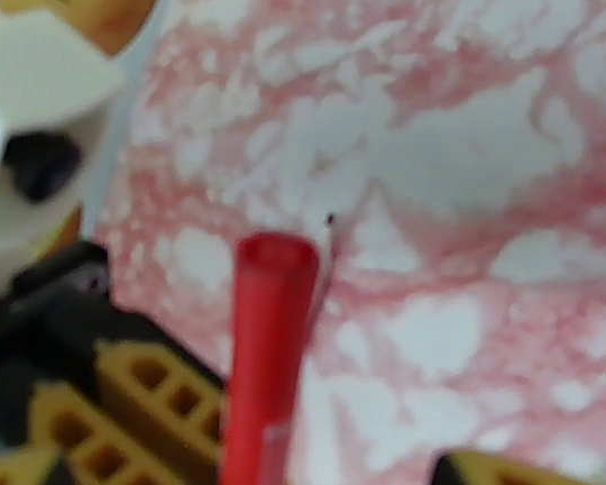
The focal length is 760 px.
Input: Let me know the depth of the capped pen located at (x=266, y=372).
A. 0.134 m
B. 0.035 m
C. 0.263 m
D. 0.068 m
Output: A
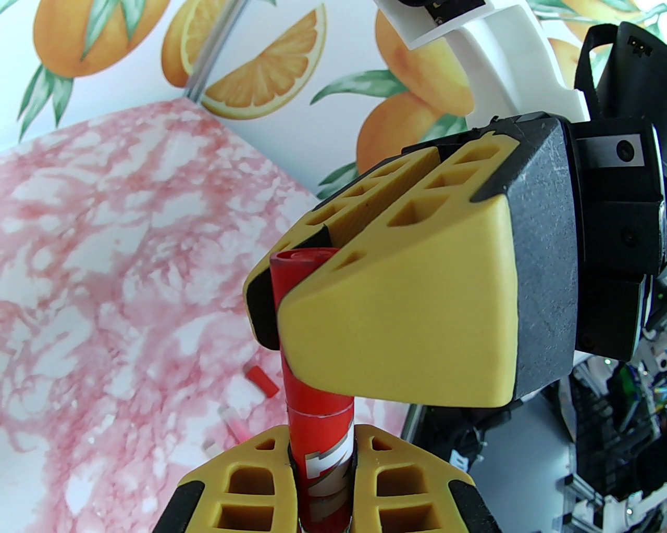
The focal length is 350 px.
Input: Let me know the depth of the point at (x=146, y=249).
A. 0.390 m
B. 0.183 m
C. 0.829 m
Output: A
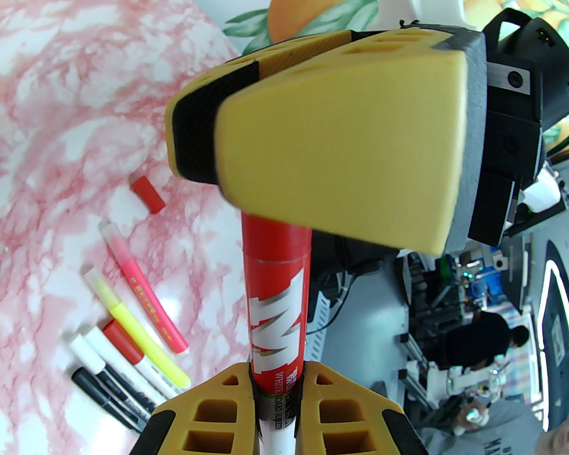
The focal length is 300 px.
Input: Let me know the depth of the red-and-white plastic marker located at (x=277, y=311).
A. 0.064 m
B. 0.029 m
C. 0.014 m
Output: A
